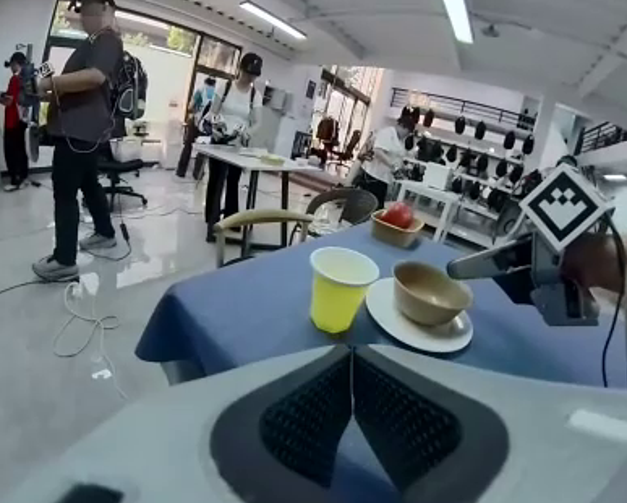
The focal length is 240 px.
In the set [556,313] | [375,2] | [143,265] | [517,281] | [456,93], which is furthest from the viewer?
[456,93]

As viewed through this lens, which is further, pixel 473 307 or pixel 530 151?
pixel 530 151

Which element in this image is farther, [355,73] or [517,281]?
[355,73]

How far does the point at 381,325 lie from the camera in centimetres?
27.6

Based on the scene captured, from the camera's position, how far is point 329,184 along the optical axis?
4.321 metres

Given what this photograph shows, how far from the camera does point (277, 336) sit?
254mm

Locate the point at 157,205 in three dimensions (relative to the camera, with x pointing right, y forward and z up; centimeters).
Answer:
(-171.6, 249.2, 47.2)

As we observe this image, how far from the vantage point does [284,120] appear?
498.4 centimetres

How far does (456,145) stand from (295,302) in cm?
367.9

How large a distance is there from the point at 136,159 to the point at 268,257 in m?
2.701

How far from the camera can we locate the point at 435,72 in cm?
319.2

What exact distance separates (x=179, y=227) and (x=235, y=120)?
109.1 centimetres

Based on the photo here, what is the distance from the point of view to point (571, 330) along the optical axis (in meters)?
0.316

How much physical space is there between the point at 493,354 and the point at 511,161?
3534 millimetres

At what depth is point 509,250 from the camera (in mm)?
215

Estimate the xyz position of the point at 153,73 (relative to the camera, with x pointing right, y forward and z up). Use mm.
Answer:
(-2740, 3129, 2789)

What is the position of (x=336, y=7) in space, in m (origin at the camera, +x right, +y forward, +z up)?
(0.189, 2.445, 3.355)

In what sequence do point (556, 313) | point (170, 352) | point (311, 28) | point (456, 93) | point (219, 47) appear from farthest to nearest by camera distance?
point (456, 93) → point (219, 47) → point (311, 28) → point (170, 352) → point (556, 313)

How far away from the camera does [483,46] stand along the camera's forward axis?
217.2 cm

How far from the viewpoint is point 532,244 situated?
19.0 cm

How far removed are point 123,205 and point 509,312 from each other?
3.100 m

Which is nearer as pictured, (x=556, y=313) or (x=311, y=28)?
(x=556, y=313)

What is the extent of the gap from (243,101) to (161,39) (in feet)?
10.544
